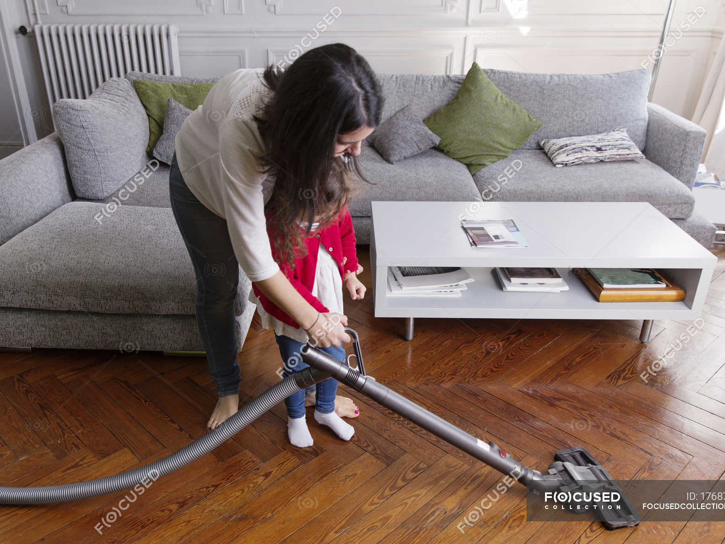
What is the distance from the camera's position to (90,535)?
1286 mm

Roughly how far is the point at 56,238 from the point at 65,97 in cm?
213

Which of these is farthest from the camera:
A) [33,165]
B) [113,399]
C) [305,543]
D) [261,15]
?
[261,15]

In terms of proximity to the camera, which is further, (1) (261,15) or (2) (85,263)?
(1) (261,15)

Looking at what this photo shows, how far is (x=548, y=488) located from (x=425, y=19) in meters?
2.72

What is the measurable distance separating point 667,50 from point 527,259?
248 centimetres

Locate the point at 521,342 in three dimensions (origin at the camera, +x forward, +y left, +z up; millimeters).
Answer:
(2033, -539, -237)

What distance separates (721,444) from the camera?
5.19 ft

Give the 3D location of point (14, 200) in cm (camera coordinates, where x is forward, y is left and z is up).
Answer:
(189, 111, 23)

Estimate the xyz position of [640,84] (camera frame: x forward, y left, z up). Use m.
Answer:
(2.91, -1.35, 0.91)

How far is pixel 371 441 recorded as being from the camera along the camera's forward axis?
157 centimetres

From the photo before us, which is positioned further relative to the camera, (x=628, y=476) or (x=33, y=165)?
(x=33, y=165)

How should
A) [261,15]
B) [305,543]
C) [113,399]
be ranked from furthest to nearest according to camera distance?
[261,15] → [113,399] → [305,543]

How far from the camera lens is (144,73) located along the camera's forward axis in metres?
2.98

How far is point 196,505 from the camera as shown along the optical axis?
1.36 metres

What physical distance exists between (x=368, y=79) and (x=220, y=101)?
0.98 feet

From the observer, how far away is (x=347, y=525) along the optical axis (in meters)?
1.33

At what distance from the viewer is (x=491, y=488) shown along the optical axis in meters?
1.44

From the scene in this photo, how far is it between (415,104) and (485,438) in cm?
183

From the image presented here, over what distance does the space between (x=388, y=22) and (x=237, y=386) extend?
8.12 ft

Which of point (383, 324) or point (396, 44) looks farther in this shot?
point (396, 44)

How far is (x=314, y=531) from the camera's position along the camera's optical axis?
4.32 feet

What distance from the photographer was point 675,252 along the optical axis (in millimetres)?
1865
